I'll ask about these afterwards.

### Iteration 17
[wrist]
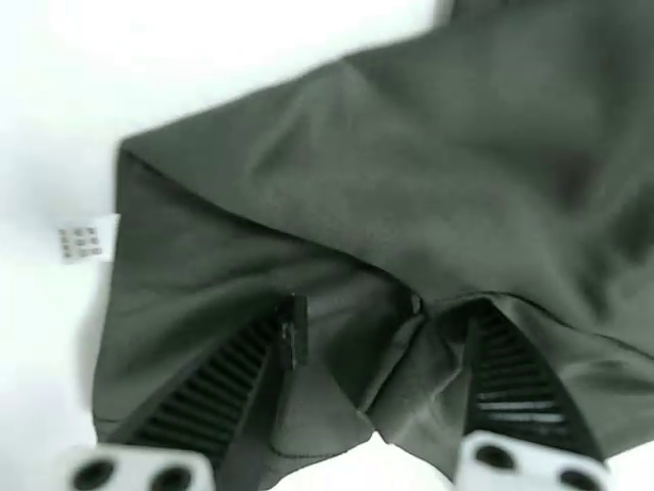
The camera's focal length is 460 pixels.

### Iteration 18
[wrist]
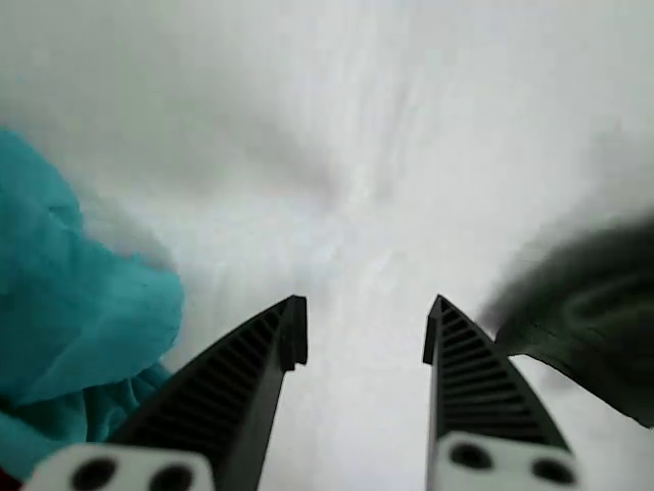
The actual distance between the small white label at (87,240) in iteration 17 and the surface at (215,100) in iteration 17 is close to 5.9 cm.
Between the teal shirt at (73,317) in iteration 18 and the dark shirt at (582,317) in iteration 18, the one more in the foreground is the teal shirt.

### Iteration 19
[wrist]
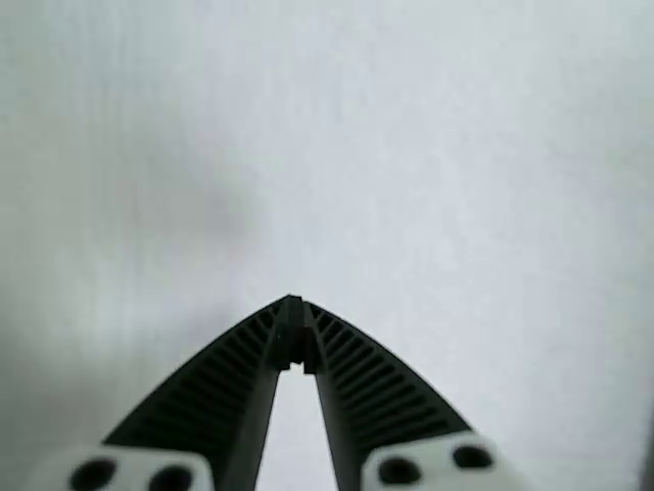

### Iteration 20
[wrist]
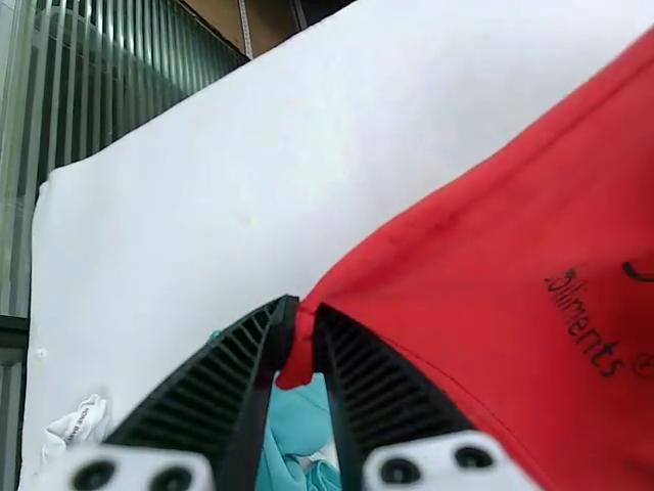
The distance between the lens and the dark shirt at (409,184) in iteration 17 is 12.4 cm.
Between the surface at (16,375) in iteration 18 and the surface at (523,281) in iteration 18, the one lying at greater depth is the surface at (523,281) in iteration 18.
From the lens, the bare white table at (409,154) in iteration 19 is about 16.1 cm away.
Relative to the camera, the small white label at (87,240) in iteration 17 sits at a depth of 13.9 cm.
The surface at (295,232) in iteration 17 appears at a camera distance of 12.8 cm.
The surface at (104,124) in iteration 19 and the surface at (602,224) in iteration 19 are 17.8 cm apart.
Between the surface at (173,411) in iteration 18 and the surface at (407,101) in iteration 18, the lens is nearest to the surface at (173,411) in iteration 18.
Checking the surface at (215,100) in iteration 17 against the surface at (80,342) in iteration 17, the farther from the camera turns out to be the surface at (80,342) in iteration 17.
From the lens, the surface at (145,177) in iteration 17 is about 13.1 cm away.
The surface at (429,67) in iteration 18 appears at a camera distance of 13.3 cm.
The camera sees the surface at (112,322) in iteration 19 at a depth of 17.3 cm.
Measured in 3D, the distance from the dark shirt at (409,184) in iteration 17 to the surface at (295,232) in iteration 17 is 3.4 cm.
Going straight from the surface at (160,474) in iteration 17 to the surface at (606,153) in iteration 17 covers 12.4 cm.
